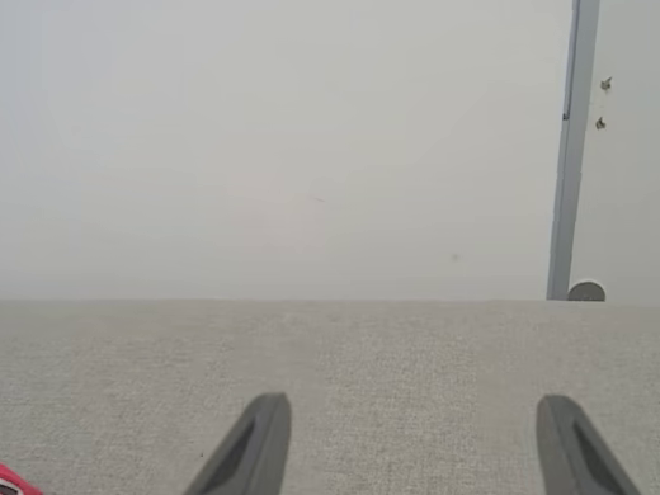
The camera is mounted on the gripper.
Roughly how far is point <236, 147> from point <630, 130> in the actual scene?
Taking depth into account, point <236, 147> and point <630, 130> are 15.7 inches apart.
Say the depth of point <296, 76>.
The distance between the lens and point <296, 76> is 24.1 inches.
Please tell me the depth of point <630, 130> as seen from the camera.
Relative to the camera, point <630, 130> sits at a depth of 24.6 inches.
